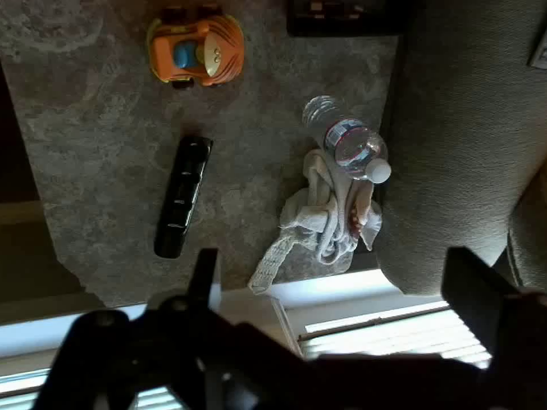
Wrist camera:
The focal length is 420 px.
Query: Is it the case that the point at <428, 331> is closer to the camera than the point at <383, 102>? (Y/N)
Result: N.
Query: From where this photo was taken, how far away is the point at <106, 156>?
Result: 58.9 centimetres.
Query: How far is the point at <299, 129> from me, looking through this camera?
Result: 65.5 centimetres.
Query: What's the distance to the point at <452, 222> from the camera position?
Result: 65.3 centimetres.
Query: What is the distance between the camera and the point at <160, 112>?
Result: 57.7 centimetres.
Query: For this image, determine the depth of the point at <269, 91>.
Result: 60.7 centimetres.
